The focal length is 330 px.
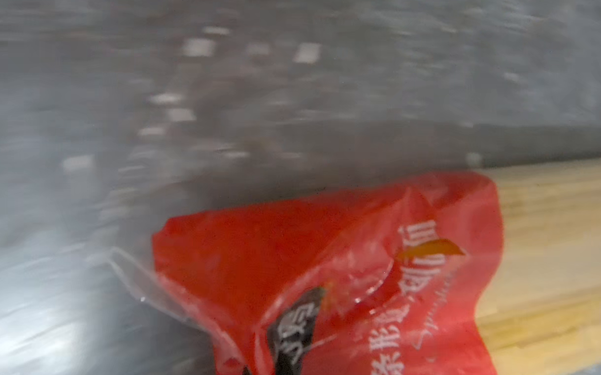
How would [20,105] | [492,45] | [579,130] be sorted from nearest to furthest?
[20,105] < [492,45] < [579,130]

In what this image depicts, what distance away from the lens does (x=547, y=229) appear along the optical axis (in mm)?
136

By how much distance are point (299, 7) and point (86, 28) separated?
2.60 inches

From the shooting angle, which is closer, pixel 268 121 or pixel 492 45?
pixel 268 121

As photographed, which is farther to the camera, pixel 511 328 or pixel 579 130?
pixel 579 130

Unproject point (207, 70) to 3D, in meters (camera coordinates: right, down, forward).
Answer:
(-0.030, -0.035, 0.102)

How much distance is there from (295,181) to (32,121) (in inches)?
3.16

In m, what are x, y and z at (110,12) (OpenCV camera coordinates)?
(-0.055, -0.047, 0.089)

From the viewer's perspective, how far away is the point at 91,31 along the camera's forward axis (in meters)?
0.088

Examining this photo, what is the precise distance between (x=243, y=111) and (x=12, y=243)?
75mm

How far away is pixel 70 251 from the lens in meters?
0.092

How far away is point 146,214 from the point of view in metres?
0.099

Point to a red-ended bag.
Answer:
[485,283]

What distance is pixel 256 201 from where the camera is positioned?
0.113 meters

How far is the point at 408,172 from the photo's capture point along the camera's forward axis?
136 millimetres

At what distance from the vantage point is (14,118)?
83 millimetres

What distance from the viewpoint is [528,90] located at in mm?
157

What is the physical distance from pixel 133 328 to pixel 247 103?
0.077 metres
